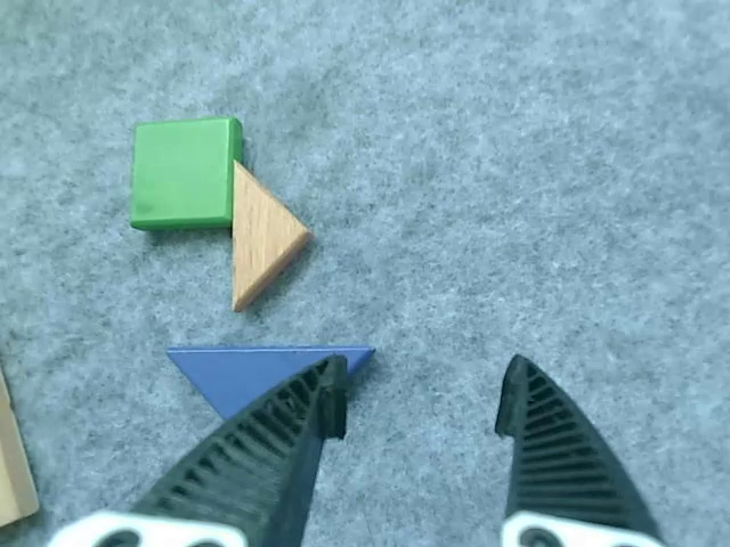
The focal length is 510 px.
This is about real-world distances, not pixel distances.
Euclidean distance the spot at pixel <280, 177> to the spot at pixel <359, 324>: 56 mm
the spot at pixel <581, 185> depth (from camera): 157 mm
range to the spot at pixel <359, 324>: 163 mm
viewer distance to the spot at pixel <551, 116>: 160 mm
the spot at pixel <193, 263> to the spot at pixel <562, 509> straight line: 138 mm
estimated depth of the spot at pixel <562, 509>: 76 mm
depth to the spot at pixel <280, 177>: 172 mm
